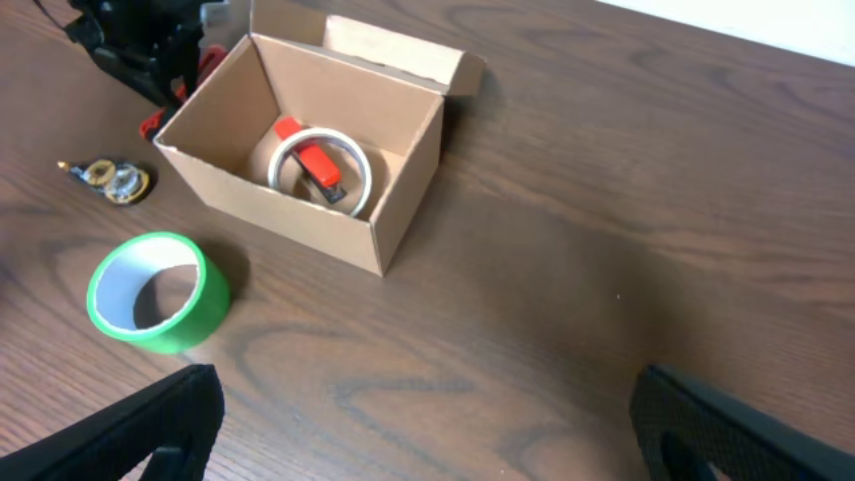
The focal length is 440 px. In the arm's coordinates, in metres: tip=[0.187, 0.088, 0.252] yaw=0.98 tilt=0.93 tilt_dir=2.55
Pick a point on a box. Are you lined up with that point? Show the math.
Box: at (318, 67)
Going straight down, the gripper lands at: (423, 454)
Offset right in the picture ≈ -0.098 m
Offset up in the picture ≈ 0.309 m
Picture right, in the arm's axes = (cos(yaw), sin(yaw)) = (cos(0.98), sin(0.98)) = (0.557, 0.830)
Picture up, in the arm's axes = (-sin(yaw), cos(yaw)) = (-0.830, 0.557)
Move = offset right * picture right + offset up * picture up = -0.098 * (0.557, 0.830) + 0.309 * (-0.830, 0.557) = (-0.311, 0.091) m
New position = tip + move = (0.187, 0.088) + (-0.311, 0.091) = (-0.124, 0.179) m
Distance to move = sqrt((-0.311)^2 + 0.091^2) = 0.324 m
Lined up (within 0.02 m)? 0.324 >= 0.02, so no
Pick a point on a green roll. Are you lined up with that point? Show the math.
Green roll: at (158, 251)
Going straight down, the gripper lands at: (423, 454)
Offset right in the picture ≈ -0.227 m
Offset up in the picture ≈ 0.150 m
Picture right, in the arm's axes = (cos(yaw), sin(yaw)) = (cos(0.98), sin(0.98)) = (0.557, 0.830)
Picture up, in the arm's axes = (-sin(yaw), cos(yaw)) = (-0.830, 0.557)
Move = offset right * picture right + offset up * picture up = -0.227 * (0.557, 0.830) + 0.150 * (-0.830, 0.557) = (-0.251, -0.105) m
New position = tip + move = (0.187, 0.088) + (-0.251, -0.105) = (-0.064, -0.017) m
Distance to move = sqrt((-0.251)^2 + (-0.105)^2) = 0.272 m
Lined up (within 0.02 m)? 0.272 >= 0.02, so no
